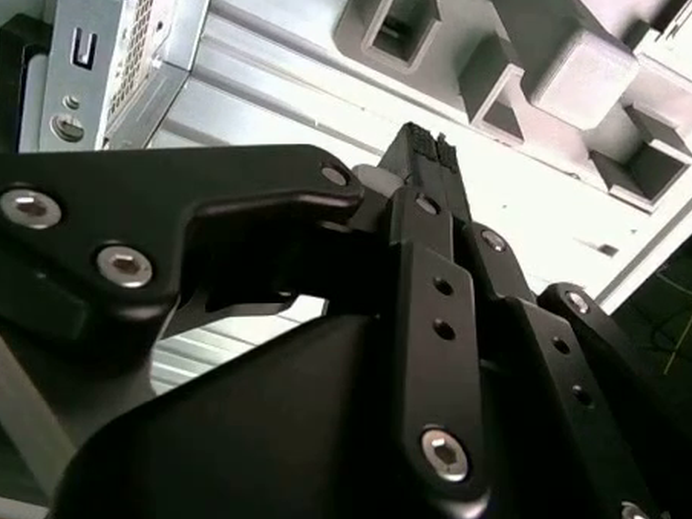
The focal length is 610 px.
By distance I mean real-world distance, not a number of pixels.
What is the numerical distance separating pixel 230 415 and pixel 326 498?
0.56 inches

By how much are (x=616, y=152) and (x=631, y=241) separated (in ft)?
0.263

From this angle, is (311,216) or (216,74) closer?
(311,216)

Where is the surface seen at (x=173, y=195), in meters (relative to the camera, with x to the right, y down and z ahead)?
(-0.026, -0.010, 0.092)

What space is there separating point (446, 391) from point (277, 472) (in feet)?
0.080

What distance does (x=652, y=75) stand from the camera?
13.20 inches

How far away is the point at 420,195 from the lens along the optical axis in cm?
13.3

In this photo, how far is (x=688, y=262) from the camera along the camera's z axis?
1434mm

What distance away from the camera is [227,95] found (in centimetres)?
36.1

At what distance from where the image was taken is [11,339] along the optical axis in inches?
2.95

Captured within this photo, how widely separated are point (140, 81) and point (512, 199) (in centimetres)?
23.8

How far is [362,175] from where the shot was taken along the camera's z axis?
14.1cm

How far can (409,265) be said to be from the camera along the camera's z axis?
10.0 centimetres

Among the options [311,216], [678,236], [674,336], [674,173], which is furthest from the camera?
[674,336]

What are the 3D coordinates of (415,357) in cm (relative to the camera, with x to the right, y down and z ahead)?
(0.9, 1.3, 8.1)

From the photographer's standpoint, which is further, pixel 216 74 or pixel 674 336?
pixel 674 336

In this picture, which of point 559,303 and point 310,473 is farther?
point 559,303

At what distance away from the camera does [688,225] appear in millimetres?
406

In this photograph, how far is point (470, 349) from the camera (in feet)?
0.292

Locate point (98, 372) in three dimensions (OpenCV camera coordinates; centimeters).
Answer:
(-3.1, 1.4, 7.7)

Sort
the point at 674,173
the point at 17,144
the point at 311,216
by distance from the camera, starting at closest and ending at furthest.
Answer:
1. the point at 311,216
2. the point at 17,144
3. the point at 674,173

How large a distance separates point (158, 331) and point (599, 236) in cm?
39.5

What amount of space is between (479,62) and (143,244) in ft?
0.950
